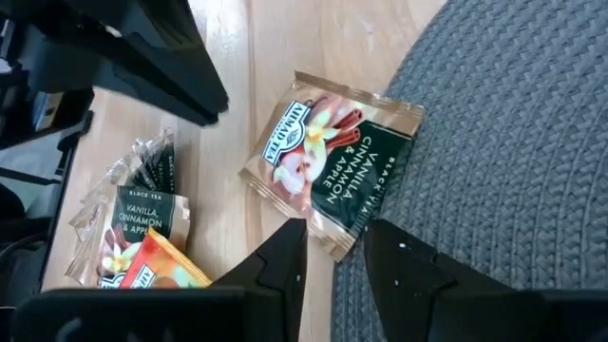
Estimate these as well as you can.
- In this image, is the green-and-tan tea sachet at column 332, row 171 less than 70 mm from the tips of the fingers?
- Yes.
